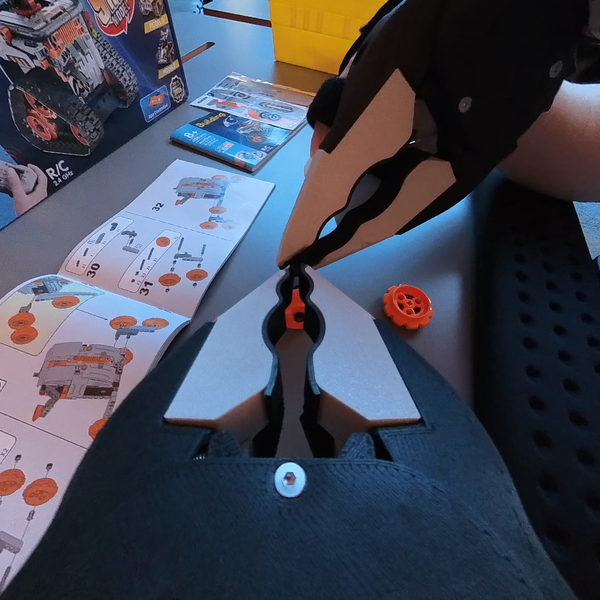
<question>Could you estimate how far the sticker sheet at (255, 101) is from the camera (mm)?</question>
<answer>391 mm.</answer>
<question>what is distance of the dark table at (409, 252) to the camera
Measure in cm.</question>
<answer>25.7 cm.</answer>
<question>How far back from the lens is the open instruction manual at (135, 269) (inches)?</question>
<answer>8.6 in.</answer>
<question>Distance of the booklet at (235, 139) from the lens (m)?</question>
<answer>0.333 m.</answer>
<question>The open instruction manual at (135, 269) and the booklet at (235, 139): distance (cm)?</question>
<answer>22.0 cm.</answer>
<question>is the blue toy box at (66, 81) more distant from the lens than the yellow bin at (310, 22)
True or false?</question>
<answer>False.</answer>
